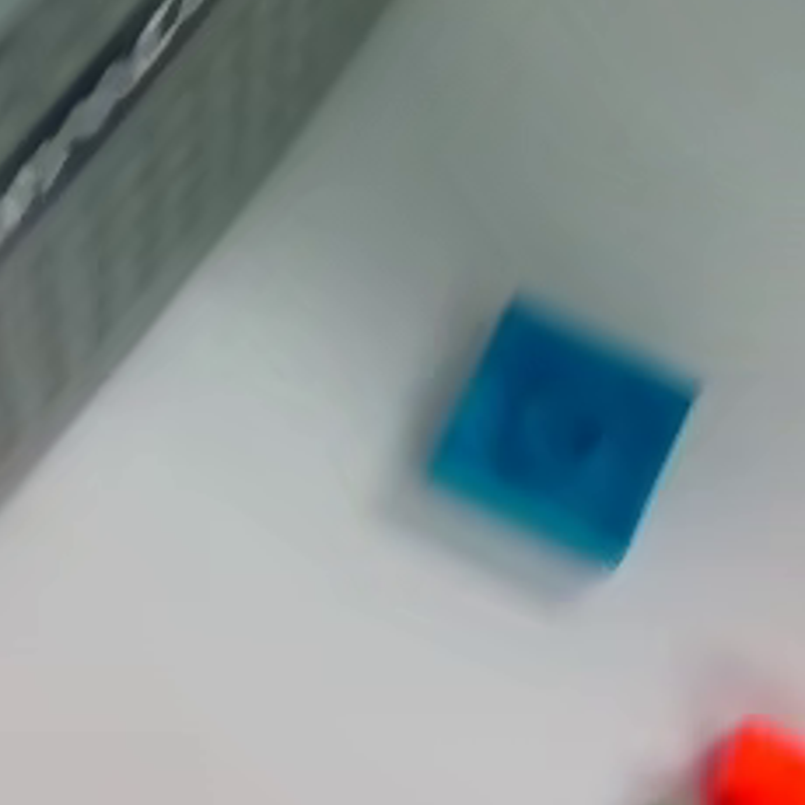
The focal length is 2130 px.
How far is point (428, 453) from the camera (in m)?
0.326
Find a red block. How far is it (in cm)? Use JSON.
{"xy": [778, 789], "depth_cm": 29.3}
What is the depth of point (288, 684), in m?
0.308
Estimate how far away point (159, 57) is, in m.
0.246
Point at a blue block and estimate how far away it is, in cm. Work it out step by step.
Position in the image: (558, 439)
Edge pixels: (470, 387), (655, 479)
Span in the image = √((655 − 470)² + (479 − 387)²) = 207 px
Physical span ≈ 3.0 cm
Distance = focal length × physical span ÷ span in the image = 2130 × 3.0 ÷ 207 = 30.9 cm
